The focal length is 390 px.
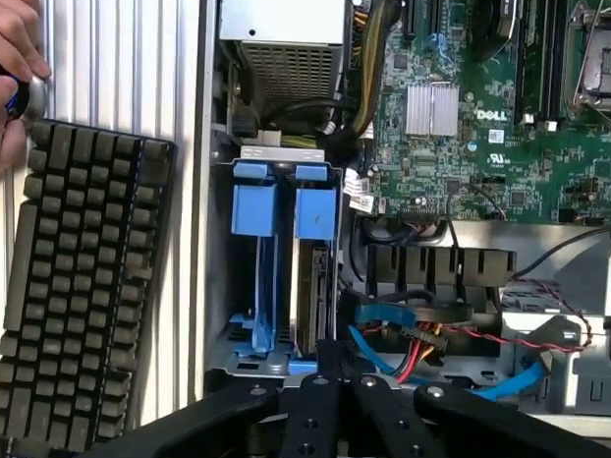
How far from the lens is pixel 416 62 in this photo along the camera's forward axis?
33.8 cm

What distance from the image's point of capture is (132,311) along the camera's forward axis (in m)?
0.334

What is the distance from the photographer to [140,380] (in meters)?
0.364

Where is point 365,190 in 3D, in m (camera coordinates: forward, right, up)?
(0.278, 0.043, 0.028)

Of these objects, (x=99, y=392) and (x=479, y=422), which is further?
(x=99, y=392)

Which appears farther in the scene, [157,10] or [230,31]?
[157,10]

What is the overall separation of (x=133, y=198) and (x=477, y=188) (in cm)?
29.9

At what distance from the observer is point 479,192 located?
0.332 m

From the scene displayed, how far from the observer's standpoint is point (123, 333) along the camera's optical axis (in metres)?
0.335

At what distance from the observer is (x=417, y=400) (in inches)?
3.95

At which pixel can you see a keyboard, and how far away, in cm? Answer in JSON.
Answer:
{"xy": [83, 288], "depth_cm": 33.7}

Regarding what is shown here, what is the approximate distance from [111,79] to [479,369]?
1.316 ft

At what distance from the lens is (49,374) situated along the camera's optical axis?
1.119 feet

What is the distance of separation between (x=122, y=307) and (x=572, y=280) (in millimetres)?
370

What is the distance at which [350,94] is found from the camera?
334 millimetres

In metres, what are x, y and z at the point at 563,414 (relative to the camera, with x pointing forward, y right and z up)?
(0.207, 0.141, -0.101)

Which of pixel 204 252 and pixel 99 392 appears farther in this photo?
pixel 99 392

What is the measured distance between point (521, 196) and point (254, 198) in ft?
0.843

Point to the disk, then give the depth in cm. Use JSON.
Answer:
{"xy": [313, 298], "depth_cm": 21.4}
